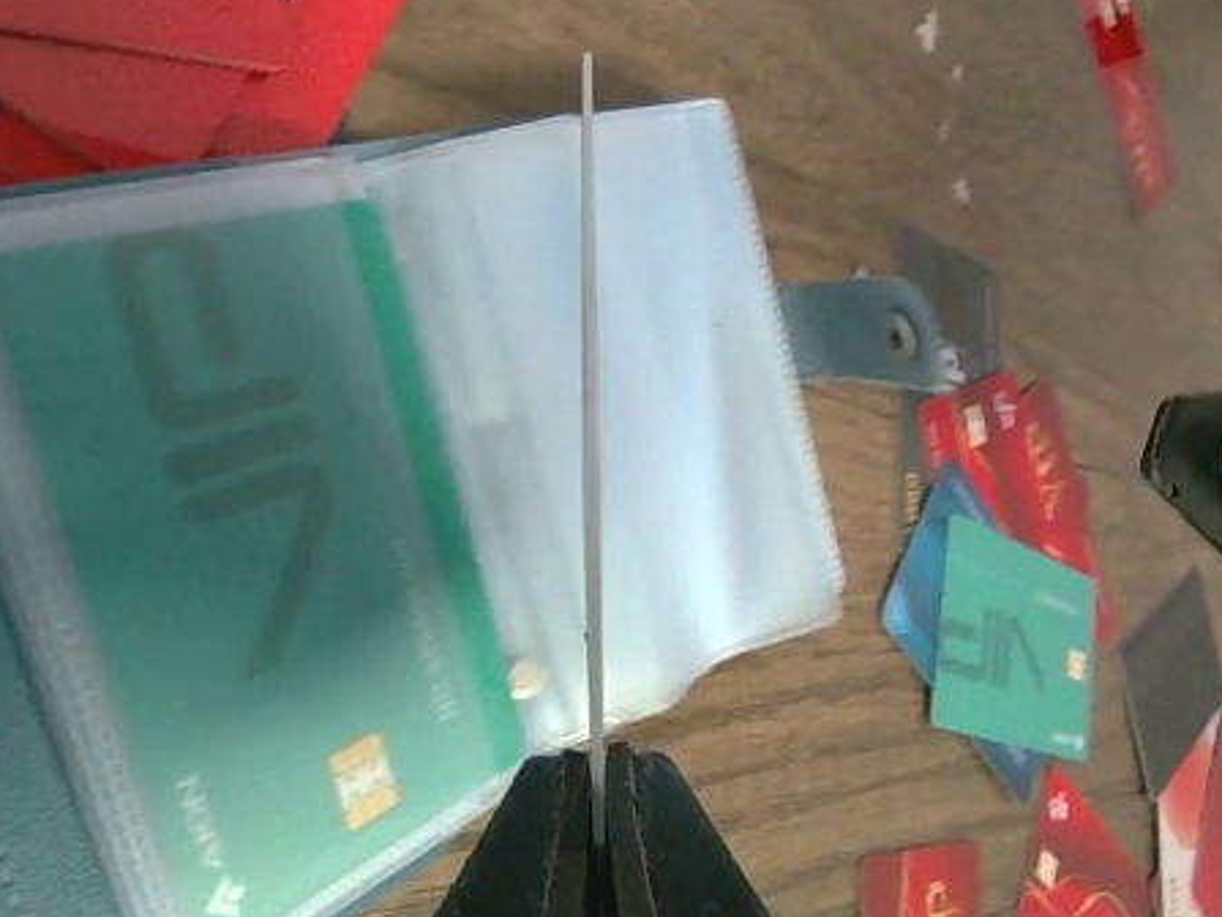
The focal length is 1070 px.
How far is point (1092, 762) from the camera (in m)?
0.323
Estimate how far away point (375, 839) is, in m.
0.142
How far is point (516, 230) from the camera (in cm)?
16.5
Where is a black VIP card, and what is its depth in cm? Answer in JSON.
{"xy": [958, 282], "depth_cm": 29.5}
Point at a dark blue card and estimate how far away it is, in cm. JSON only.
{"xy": [917, 588], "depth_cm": 26.3}
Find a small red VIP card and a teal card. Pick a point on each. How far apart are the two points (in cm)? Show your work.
Small red VIP card: pixel (917, 893), depth ≈ 25.1 cm
Teal card: pixel (1013, 683), depth ≈ 28.7 cm
Gap in the image plane ≈ 5.5 cm
Depth gap = 28.7 - 25.1 = 3.6 cm
Total distance = √(gap in the image plane² + depth gap²) = √(5.5² + 3.6²) = 6.6 cm
